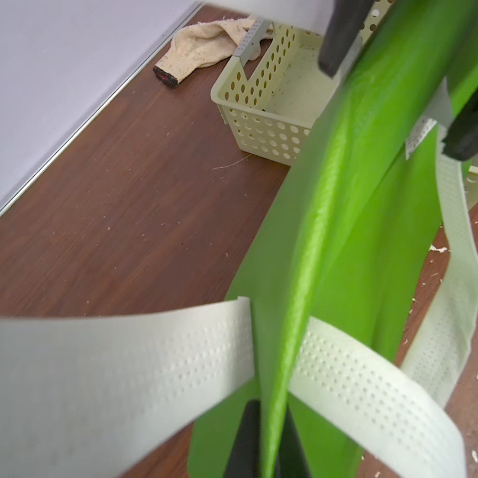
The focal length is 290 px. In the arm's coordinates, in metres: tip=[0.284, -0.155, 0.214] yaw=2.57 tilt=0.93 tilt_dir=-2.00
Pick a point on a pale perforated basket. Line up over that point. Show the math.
Pale perforated basket: pixel (259, 124)
Spot straight below the gripper: (298, 395)
Gap right in the image ≈ -0.020 m
Gap up in the image ≈ 0.247 m
Image right, in the arm's axes = (cos(yaw), sin(yaw)) = (cos(2.57), sin(2.57)) = (-0.841, 0.541)
Image up, in the arm's axes = (-sin(yaw), cos(yaw)) = (-0.541, -0.841)
Move = gap right × image right + gap up × image up = -0.020 × (-0.841, 0.541) + 0.247 × (-0.541, -0.841) = (-0.117, -0.219) m
Target = tip + move = (0.284, -0.155) + (-0.117, -0.219) = (0.167, -0.374) m
Length of the move = √((-0.117)² + (-0.219)²) = 0.248 m
Lined up before moving (within 0.02 m)? 0.248 ≥ 0.02, so no
